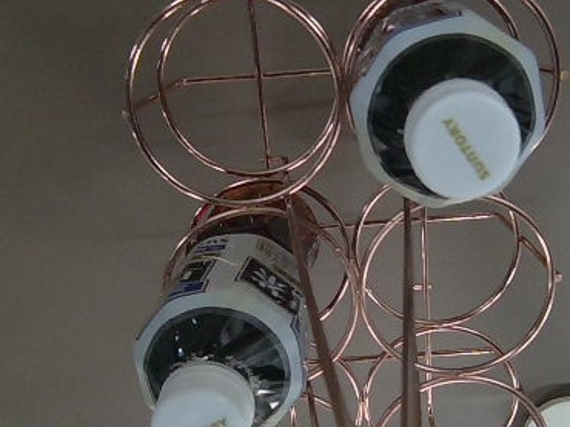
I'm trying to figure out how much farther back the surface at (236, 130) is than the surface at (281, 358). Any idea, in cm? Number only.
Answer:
18.6
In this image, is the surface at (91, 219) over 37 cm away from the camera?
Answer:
Yes.
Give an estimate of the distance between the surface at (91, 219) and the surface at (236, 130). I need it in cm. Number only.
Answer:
11.0
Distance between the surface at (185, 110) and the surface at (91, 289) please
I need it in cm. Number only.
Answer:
13.8
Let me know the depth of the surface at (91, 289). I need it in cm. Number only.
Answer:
48.5
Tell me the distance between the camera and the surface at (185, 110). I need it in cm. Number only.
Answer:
44.4
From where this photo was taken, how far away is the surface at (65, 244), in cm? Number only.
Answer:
47.5
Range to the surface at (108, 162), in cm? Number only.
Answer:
45.5
